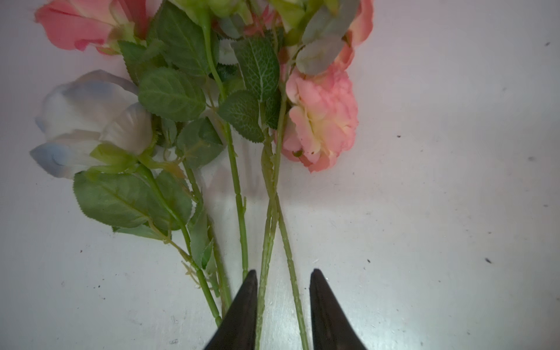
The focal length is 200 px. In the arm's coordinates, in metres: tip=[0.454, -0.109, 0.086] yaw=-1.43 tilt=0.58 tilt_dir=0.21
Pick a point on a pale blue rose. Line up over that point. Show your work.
Pale blue rose: pixel (87, 121)
Where the gripper would land: (284, 247)
Error right in the picture ≈ -0.123 m
Error up in the picture ≈ 0.085 m
Picture right, in the arm's axes = (cos(yaw), sin(yaw)) = (cos(-1.43), sin(-1.43)) = (0.140, -0.990)
Picture up, in the arm's axes = (-sin(yaw), cos(yaw)) = (0.990, 0.140)
Move = error right × picture right + error up × picture up = -0.123 × (0.140, -0.990) + 0.085 × (0.990, 0.140) = (0.067, 0.134) m
Target = tip + move = (0.454, -0.109) + (0.067, 0.134) = (0.521, 0.025) m
Length of the move = √(0.067² + 0.134²) = 0.150 m
Lined up before moving (within 0.02 m)? 0.150 ≥ 0.02, so no
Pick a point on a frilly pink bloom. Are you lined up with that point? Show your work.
Frilly pink bloom: pixel (321, 121)
Where the gripper would land: (284, 247)
Error right in the picture ≈ 0.023 m
Error up in the picture ≈ 0.080 m
Picture right, in the arm's axes = (cos(yaw), sin(yaw)) = (cos(-1.43), sin(-1.43)) = (0.140, -0.990)
Picture up, in the arm's axes = (-sin(yaw), cos(yaw)) = (0.990, 0.140)
Move = error right × picture right + error up × picture up = 0.023 × (0.140, -0.990) + 0.080 × (0.990, 0.140) = (0.082, -0.012) m
Target = tip + move = (0.454, -0.109) + (0.082, -0.012) = (0.536, -0.121) m
Length of the move = √(0.082² + (-0.012)²) = 0.083 m
Lined up (within 0.02 m)? 0.083 ≥ 0.02, so no
